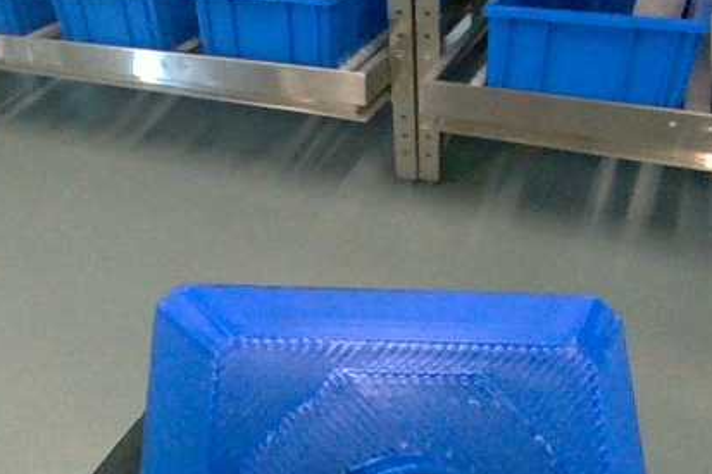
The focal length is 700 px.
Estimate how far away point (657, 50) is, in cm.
114.5
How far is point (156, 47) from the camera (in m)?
1.693
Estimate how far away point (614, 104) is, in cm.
121.2
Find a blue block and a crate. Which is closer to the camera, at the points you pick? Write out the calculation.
Blue block: pixel (393, 466), depth ≈ 6.4 cm
Crate: pixel (302, 2), depth ≈ 139.2 cm
Compare the depths: 6.4 < 139.2
Answer: blue block
